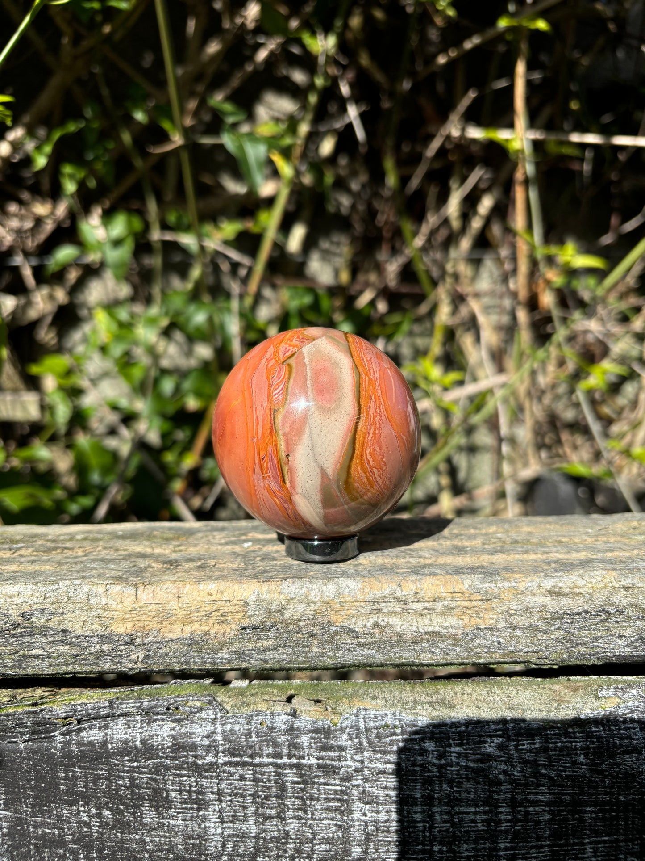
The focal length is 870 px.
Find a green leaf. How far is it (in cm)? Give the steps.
Position in the image: (247, 155)
Opposite edges: (228, 126), (261, 183)
Size in the image = sqrt((261 - 228)**2 + (183 - 126)**2) = 66 px
Actual size ~ 3.2 cm
Distance = focal length * actual size / size in the image = 870 * 3.2 / 66 = 42.2 cm
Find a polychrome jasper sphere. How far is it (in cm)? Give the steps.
Position in the image: (316, 433)
Opposite edges: (268, 340), (364, 528)
Size in the image = sqrt((364 - 268)**2 + (528 - 340)**2) = 211 px
Actual size ~ 6.4 cm
Distance = focal length * actual size / size in the image = 870 * 6.4 / 211 = 26.4 cm
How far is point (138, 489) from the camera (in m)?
0.46
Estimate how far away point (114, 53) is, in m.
0.43
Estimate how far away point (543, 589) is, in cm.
27.1
